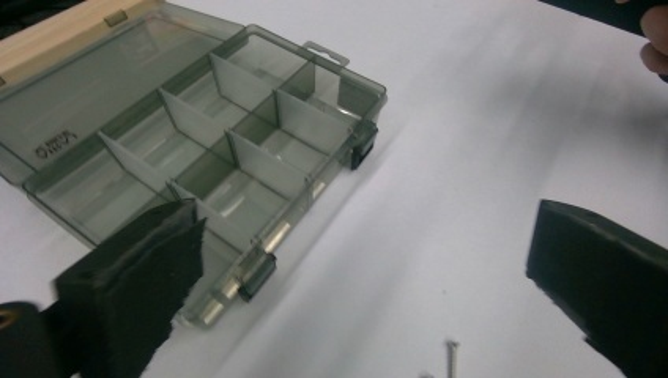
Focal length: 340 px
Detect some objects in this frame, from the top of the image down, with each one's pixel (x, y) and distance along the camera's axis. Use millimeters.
- clear plastic compartment box: [252, 125]; 237 mm
- small metal screw: [452, 347]; 197 mm

